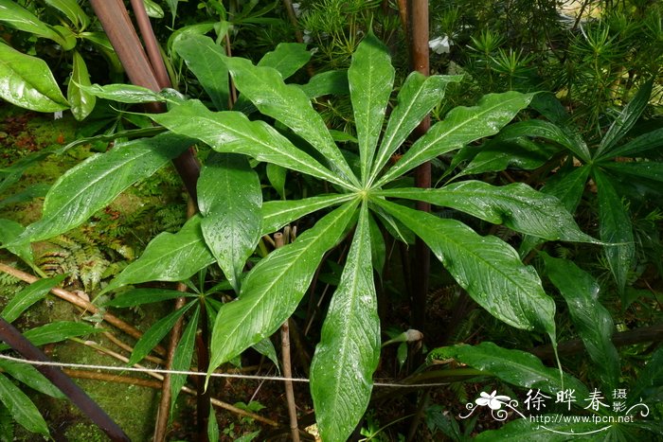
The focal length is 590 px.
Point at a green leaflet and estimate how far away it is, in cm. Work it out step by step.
Position in the image: (505, 207)
Opposite edges: (380, 192), (598, 241)
Apparent size = √((598 − 380)² + (241 − 192)²) = 223 px
Physical size ≈ 18.0 cm
Depth = focal length × physical size ÷ apparent size = 590 × 18.0 ÷ 223 = 47.6 cm
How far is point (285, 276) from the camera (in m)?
0.456
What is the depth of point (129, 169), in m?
0.484
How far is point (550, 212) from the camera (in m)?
0.473
